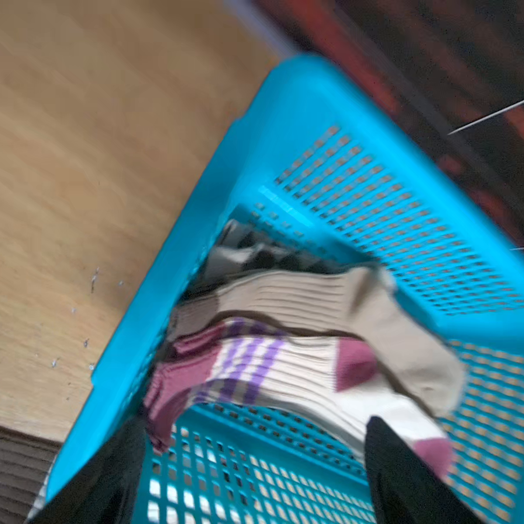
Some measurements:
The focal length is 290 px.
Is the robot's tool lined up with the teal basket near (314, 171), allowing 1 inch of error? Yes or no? no
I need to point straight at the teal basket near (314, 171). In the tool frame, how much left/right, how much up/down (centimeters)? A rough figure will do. 6 centimeters to the right, 4 centimeters up
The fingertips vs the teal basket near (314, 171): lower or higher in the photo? lower
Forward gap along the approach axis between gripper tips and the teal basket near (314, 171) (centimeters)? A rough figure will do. approx. 18 centimeters
